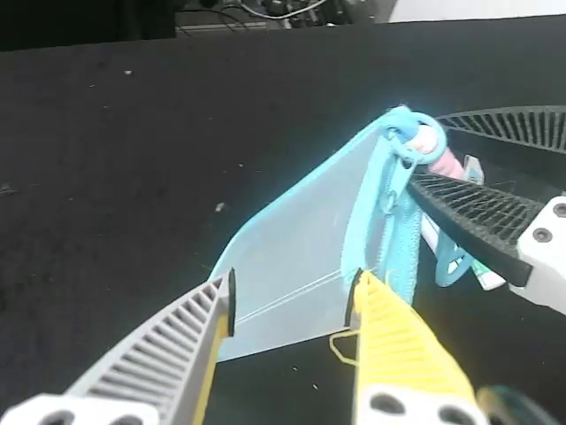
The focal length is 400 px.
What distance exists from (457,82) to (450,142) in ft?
1.162

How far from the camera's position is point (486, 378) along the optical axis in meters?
0.332

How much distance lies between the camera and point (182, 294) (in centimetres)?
34.3

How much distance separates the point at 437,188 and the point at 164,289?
0.822 ft

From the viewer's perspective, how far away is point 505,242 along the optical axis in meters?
0.140

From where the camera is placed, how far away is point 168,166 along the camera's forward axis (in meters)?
0.401

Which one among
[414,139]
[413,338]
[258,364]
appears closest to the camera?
[413,338]

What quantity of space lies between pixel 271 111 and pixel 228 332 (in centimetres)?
35.6

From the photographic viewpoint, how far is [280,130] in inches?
17.05

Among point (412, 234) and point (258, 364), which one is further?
point (258, 364)

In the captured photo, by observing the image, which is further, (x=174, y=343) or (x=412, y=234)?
(x=412, y=234)

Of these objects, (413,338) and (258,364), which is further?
(258,364)

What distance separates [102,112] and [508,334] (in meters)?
0.446

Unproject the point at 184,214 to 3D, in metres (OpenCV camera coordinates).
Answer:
(-0.083, 0.007, 0.377)

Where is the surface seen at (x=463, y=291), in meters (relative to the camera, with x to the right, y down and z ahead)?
(0.173, 0.076, 0.366)

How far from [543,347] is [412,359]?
342 millimetres

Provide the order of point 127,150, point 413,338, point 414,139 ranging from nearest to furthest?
1. point 413,338
2. point 414,139
3. point 127,150

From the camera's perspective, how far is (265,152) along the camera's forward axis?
418 mm

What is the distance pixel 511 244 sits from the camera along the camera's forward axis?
5.47 inches

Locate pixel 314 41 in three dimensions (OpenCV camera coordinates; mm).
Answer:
(52, -208, 505)

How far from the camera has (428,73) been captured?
0.491 metres

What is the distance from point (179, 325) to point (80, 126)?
1.244 feet

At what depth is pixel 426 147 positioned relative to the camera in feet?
0.584
